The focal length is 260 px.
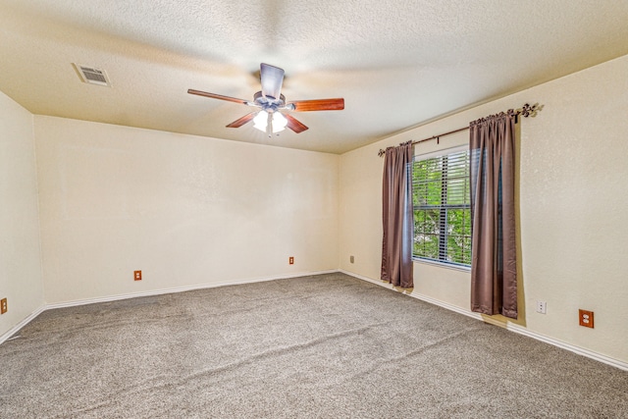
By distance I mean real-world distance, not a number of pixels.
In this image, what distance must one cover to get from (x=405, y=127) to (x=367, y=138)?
0.67 metres

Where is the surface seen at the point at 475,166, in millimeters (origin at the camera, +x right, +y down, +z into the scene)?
(1694, -453, 2758)

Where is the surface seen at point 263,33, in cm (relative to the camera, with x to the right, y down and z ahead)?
(-32, -112, 168)

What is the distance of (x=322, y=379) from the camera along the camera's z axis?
1.82m

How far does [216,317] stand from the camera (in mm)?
2891

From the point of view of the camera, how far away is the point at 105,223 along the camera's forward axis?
11.2 ft

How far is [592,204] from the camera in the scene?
2090mm

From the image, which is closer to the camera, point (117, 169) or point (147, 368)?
point (147, 368)

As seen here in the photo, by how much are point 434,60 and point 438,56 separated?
0.16 ft

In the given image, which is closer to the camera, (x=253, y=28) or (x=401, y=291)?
(x=253, y=28)

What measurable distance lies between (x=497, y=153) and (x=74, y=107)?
447cm

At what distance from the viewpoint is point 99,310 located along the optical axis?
10.1 feet

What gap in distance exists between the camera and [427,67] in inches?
81.7

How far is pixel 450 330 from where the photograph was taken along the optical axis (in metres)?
2.56

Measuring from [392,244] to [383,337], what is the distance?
1600mm

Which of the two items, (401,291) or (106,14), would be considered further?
(401,291)

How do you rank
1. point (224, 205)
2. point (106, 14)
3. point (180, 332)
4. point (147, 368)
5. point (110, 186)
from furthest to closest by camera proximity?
1. point (224, 205)
2. point (110, 186)
3. point (180, 332)
4. point (147, 368)
5. point (106, 14)

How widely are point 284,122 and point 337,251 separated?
331cm

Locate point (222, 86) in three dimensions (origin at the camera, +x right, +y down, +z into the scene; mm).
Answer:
(-830, -1110, 2377)

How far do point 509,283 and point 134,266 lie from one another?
174 inches

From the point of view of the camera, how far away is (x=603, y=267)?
6.65 feet

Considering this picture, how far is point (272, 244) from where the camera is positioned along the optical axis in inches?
178

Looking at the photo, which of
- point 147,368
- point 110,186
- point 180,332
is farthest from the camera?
point 110,186
